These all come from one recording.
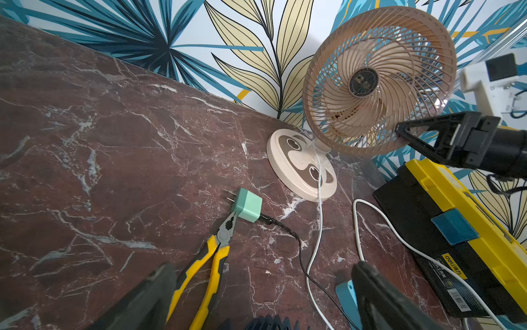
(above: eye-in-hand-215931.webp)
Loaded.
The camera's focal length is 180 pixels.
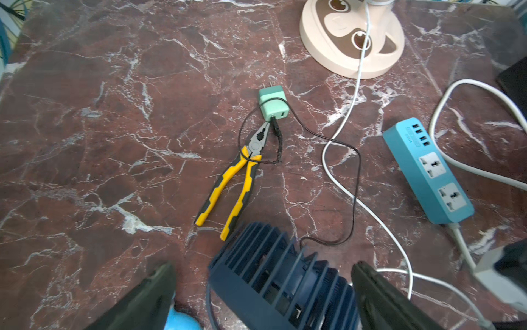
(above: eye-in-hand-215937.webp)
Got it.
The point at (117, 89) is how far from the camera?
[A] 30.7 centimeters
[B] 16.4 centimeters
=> A
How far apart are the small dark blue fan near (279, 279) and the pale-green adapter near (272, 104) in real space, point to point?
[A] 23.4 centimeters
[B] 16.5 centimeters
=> A
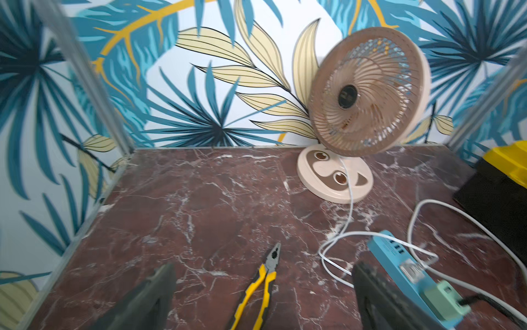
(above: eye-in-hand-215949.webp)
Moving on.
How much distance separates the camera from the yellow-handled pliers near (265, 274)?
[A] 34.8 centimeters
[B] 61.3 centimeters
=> A
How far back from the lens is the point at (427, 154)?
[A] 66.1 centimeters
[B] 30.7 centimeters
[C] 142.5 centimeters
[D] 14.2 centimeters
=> A
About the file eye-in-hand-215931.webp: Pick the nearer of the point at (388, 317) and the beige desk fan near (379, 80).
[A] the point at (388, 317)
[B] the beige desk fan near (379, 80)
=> A
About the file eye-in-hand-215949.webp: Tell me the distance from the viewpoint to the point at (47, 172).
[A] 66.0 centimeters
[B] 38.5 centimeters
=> B
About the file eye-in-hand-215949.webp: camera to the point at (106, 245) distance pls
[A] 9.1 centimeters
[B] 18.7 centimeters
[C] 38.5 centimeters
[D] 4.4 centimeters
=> C
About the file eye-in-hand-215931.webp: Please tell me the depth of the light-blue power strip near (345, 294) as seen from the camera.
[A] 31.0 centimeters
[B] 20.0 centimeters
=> A
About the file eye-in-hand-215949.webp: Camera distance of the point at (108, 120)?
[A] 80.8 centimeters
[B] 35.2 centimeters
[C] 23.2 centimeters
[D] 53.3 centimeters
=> D
